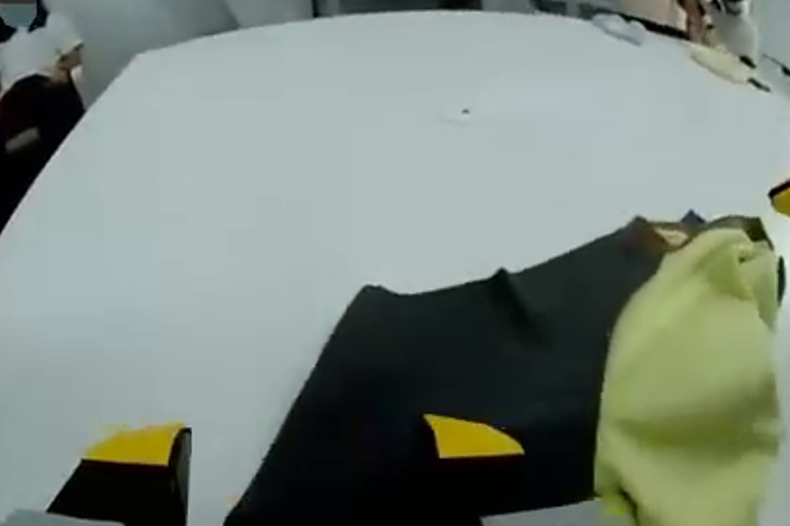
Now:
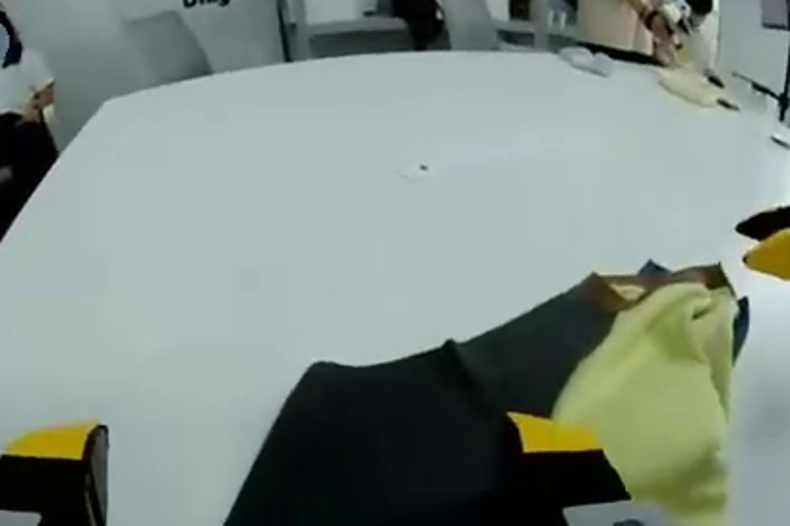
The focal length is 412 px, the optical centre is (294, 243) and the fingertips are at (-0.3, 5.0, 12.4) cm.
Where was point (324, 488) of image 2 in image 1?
[378, 413]
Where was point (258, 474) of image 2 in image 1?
[309, 394]
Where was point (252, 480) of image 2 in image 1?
[303, 400]
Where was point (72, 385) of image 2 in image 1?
[104, 322]
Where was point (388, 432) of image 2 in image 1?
[442, 357]
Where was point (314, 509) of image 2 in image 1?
[368, 435]
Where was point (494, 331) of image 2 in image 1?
[544, 264]
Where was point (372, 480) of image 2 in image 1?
[428, 407]
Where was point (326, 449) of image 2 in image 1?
[379, 373]
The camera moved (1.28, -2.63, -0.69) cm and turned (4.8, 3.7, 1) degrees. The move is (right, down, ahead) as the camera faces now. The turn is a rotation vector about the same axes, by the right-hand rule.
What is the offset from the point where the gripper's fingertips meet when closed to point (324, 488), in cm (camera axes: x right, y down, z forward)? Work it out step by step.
Same point in image 1: (378, 413)
Lens distortion: too large to triangulate
Depth by eye ≈ 16.7 cm
Right of the camera ≈ 1.4 cm
Down from the camera ≈ 11.4 cm
Offset = (right, down, depth) - fingertips = (1.4, 11.4, 16.7) - (-0.3, 5.0, 12.4) = (1.7, 6.4, 4.3) cm
Would closing now pinch that exact spot? no
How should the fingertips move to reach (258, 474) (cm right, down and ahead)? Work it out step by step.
Same point in image 1: (309, 394)
Lens distortion: too large to triangulate
Depth by eye ≈ 17.5 cm
Right of the camera ≈ -1.7 cm
Down from the camera ≈ 11.1 cm
Offset = (right, down, depth) - fingertips = (-1.7, 11.1, 17.5) - (-0.3, 5.0, 12.4) = (-1.4, 6.1, 5.1) cm
Would closing now pinch that exact spot? no
